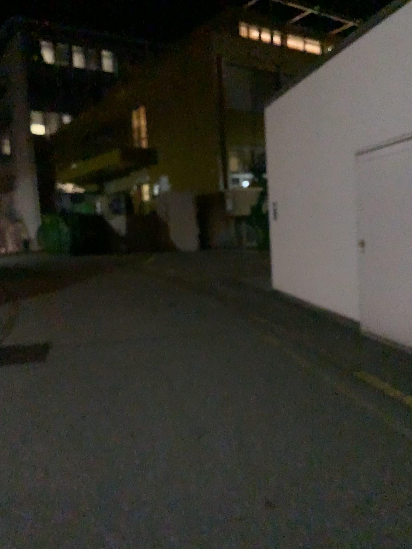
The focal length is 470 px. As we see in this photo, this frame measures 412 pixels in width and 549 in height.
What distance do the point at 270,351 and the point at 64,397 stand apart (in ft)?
7.15

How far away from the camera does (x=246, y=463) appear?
9.13ft

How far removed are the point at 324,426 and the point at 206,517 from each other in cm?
125

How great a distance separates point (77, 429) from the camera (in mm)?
3273

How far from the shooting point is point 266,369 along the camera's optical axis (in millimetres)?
4461

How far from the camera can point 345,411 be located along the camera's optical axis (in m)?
3.48

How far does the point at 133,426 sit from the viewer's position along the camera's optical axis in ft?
10.8

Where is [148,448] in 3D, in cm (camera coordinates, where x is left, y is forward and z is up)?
(37, 299, -115)

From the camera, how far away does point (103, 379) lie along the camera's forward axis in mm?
4242

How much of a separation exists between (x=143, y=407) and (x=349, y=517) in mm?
1793

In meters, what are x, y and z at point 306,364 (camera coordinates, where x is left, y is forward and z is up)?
(-0.99, 4.54, -0.94)

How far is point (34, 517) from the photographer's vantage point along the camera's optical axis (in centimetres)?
234

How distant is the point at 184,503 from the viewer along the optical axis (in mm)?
2412

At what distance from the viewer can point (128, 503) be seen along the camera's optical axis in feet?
7.96

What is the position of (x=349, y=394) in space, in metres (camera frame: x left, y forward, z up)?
(-1.18, 3.79, -1.03)
